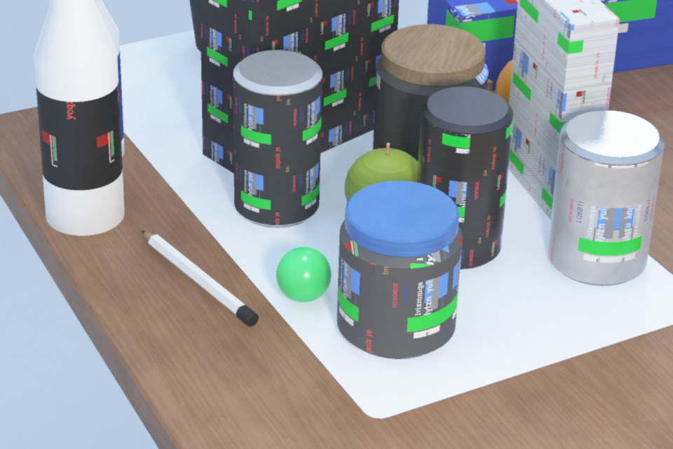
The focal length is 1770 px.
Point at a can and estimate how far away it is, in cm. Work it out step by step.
Position in the image: (277, 137)
Edges: (277, 50), (277, 227)
Size in the image = 227 - 50 = 177 px
Physical size: about 13.4 cm
Depth = focal length * physical size / size in the image = 1770 * 13.4 / 177 = 134.0 cm
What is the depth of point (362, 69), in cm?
143.8
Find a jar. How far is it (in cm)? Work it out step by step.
Position in the image: (399, 269)
Edges: (396, 358), (402, 181)
Size in the image = sqrt((402 - 396)^2 + (358 - 181)^2) = 177 px
Physical size: about 12.2 cm
Depth = focal length * physical size / size in the image = 1770 * 12.2 / 177 = 122.0 cm
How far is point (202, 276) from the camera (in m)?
1.276
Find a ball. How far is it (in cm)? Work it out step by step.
Position in the image: (303, 274)
Edges: (276, 274), (331, 274)
Size in the image = 331 - 276 = 55 px
Physical size: about 3.9 cm
Depth = focal length * physical size / size in the image = 1770 * 3.9 / 55 = 125.5 cm
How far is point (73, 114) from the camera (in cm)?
127.9
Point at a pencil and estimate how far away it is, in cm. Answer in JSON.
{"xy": [202, 279], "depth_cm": 127.4}
